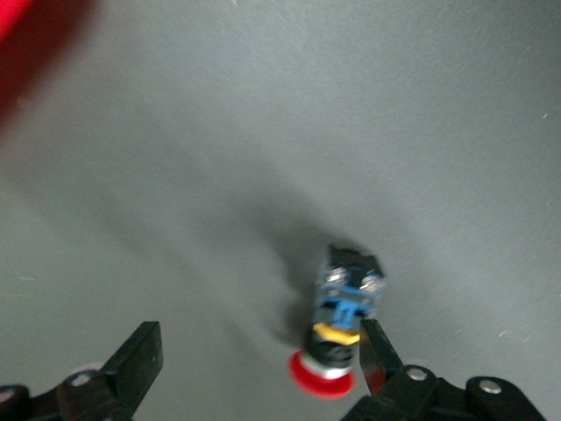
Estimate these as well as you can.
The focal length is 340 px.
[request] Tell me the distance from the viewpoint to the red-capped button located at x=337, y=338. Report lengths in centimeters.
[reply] 18.1
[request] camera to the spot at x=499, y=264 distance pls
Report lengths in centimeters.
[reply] 19.9
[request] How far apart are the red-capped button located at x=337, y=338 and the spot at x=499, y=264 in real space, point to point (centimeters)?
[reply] 10.6
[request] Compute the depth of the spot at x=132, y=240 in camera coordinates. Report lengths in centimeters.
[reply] 22.2
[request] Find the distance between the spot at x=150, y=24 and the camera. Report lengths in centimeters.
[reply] 18.9
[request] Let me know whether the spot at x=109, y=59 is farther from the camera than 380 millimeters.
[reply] no
